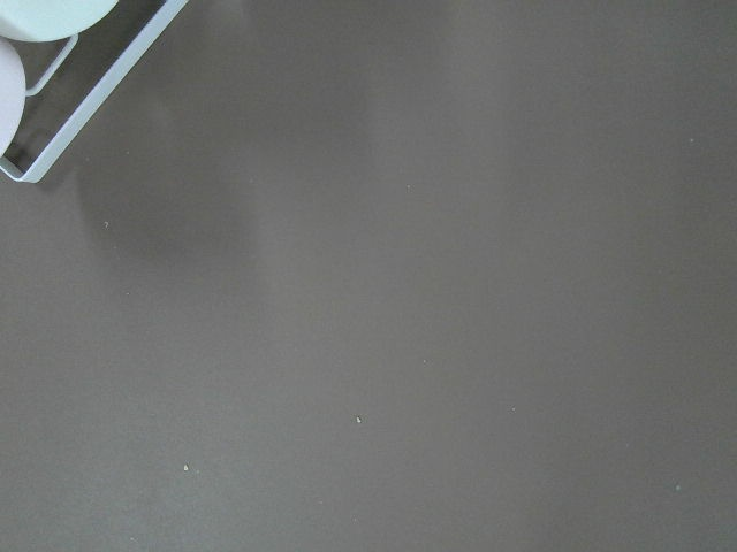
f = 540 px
Operator: Taking depth into account, what's the distance between pixel x=142, y=469 and pixel x=589, y=237? In inches, please. A rough figure will do. Leave out the unit.
Robot: 12
Operator: Taking depth into account, what's the distance between pixel x=660, y=178 and pixel x=19, y=192? In inches, please. A rough figure will do. Leave out the unit.
Robot: 14
Operator: Taking depth into account, what's the distance between pixel x=456, y=205 and pixel x=321, y=500? In inches, please. A rough figure will do. Leave out the unit.
Robot: 8
Operator: At what distance from the camera does pixel x=19, y=192 appear? In inches, please. A rough figure will do. Leave out the unit.
Robot: 12
Operator: Is pixel x=142, y=469 less than 7.2 inches out from the lens?
Robot: No
Operator: Say the depth of pixel x=456, y=205. In inches, please. A rough figure will do. Leave out the unit.
Robot: 12
Operator: What's the distance to pixel x=291, y=519 from the camera position? In inches, please. A rough figure will do. Leave out the unit.
Robot: 13
Operator: Estimate how far from the lens pixel x=660, y=178 is. In inches, please. A rough figure will do. Leave out the unit.
Robot: 12
